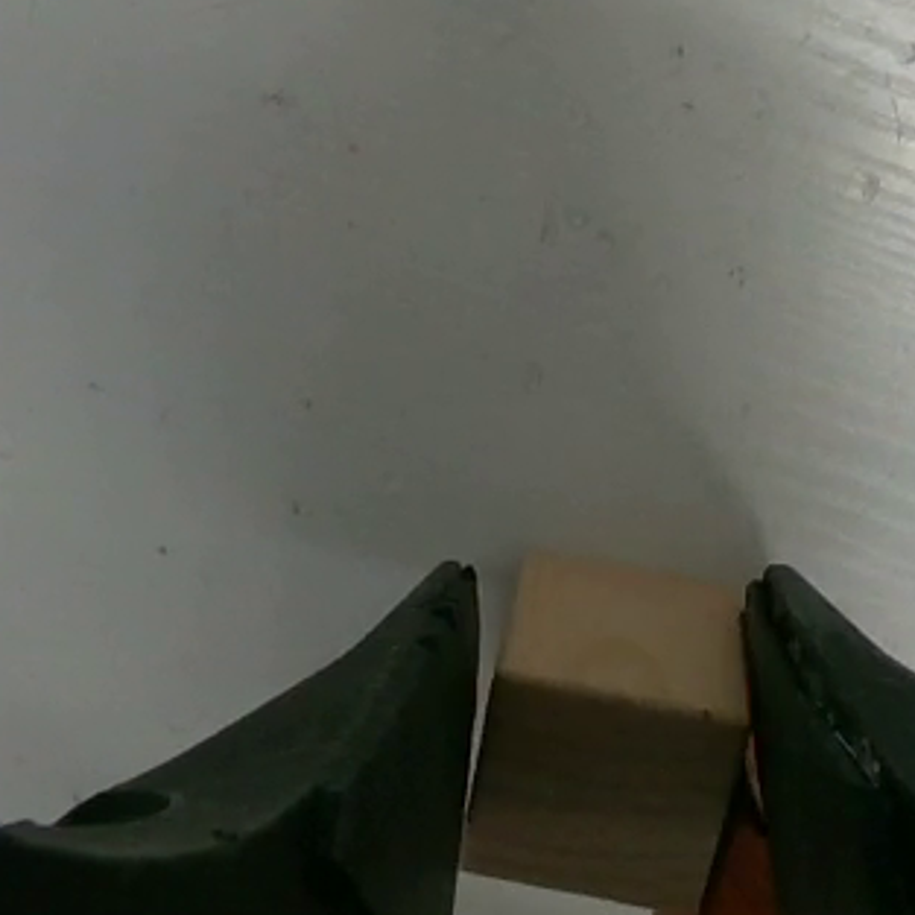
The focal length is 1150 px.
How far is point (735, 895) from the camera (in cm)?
13.4
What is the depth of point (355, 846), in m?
0.075
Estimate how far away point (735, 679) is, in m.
0.133
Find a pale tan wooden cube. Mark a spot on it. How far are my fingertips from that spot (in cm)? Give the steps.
Where the fingertips would meet: pixel (609, 586), depth ≈ 14.9 cm
Pale tan wooden cube: pixel (615, 735), depth ≈ 12.9 cm
Forward = object depth - fingertip depth = 12.9 - 14.9 = -2.0 cm
Right of the fingertips ≈ 0.1 cm
Down from the fingertips ≈ 1.4 cm
Straight-line distance = sqrt(forward^2 + right^2 + down^2) = sqrt((-2.0)^2 + 0.1^2 + 1.4^2) = 2.4 cm
